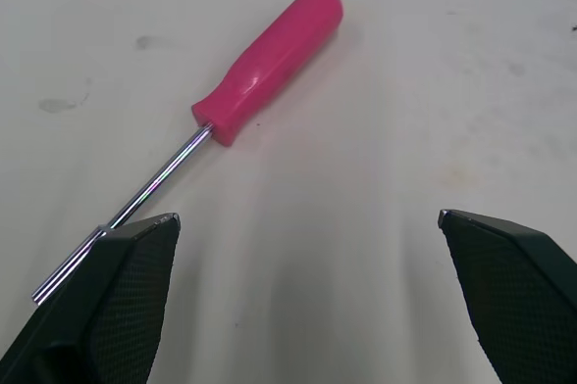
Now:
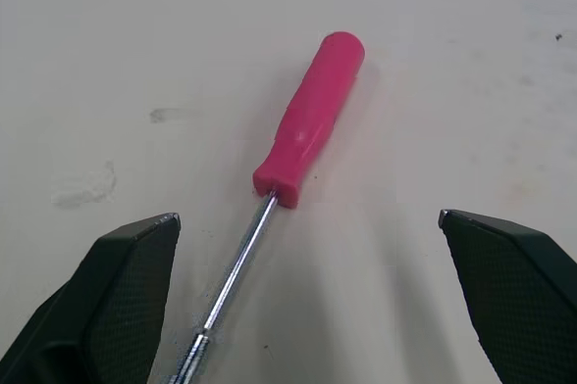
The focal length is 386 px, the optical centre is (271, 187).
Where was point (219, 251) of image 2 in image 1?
[151, 170]
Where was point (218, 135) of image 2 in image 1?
[188, 69]
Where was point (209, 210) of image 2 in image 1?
[156, 134]
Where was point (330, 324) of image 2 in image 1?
[221, 252]
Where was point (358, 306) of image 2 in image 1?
[251, 243]
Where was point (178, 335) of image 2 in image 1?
[93, 230]
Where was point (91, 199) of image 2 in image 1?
[65, 107]
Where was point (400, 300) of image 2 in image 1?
[291, 247]
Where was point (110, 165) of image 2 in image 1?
[89, 80]
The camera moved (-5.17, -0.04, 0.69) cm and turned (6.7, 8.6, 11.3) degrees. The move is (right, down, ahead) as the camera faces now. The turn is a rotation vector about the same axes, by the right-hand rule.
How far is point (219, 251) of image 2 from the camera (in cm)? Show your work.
Same point in image 1: (151, 170)
Lens distortion: small
With the camera's turn undone = (151, 170) rotated by (-6.7, -8.6, -11.3) degrees = (87, 247)
Shift in x = 87 - 219 = -132 px
Pixels from centre = 87 - 271 = -184 px
Depth = (focal length · move right - pixels from centre · move ahead) / shift = (386 · (-5.17) - (-184) · 0.69) / (-132) = (-1995.62 - (-126.96)) / (-132) = -1868.66 / (-132) = 14.2 cm
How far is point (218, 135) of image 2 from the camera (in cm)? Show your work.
Same point in image 1: (188, 69)
Lens distortion: small
With the camera's turn undone = (188, 69) rotated by (-6.7, -8.6, -11.3) degrees = (110, 137)
Shift in x = 110 - 218 = -108 px
Pixels from centre = 110 - 271 = -161 px
Depth = (focal length · move right - pixels from centre · move ahead) / shift = (386 · (-5.17) - (-161) · 0.69) / (-108) = (-1995.62 - (-111.09)) / (-108) = -1884.53 / (-108) = 17.4 cm
